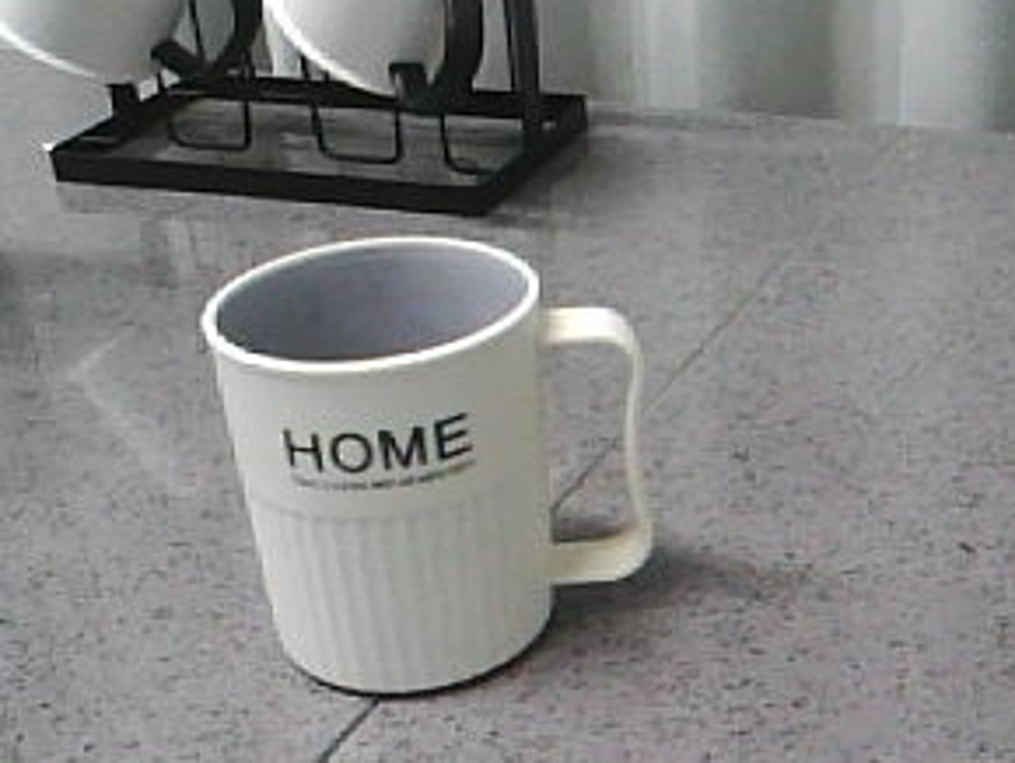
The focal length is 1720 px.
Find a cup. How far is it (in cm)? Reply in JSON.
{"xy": [432, 449], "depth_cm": 40.8}
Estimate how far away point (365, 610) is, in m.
0.430
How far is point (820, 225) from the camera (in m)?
0.711
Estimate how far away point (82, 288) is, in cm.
69.5
